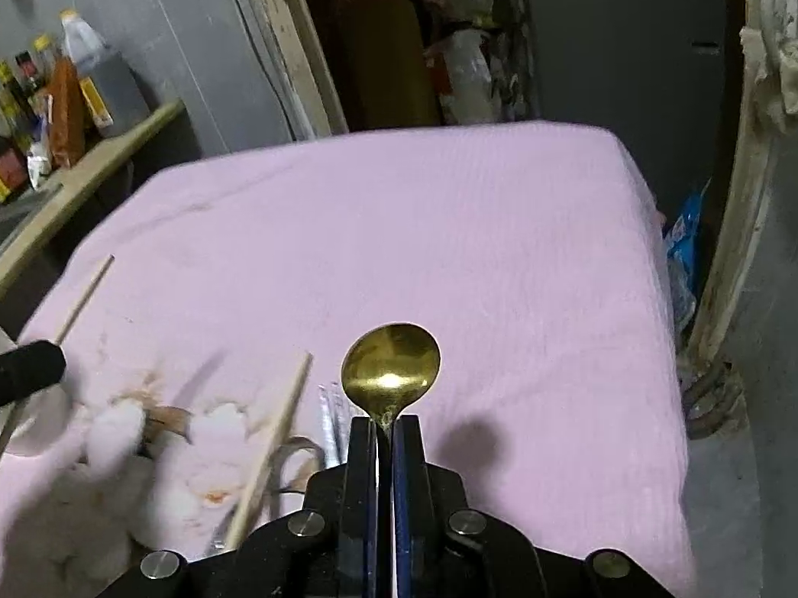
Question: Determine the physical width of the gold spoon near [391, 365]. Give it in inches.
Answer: 1.0 inches.

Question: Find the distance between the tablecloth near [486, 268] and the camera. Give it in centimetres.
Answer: 24.1 centimetres.

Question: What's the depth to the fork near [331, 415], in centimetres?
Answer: 20.3 centimetres.

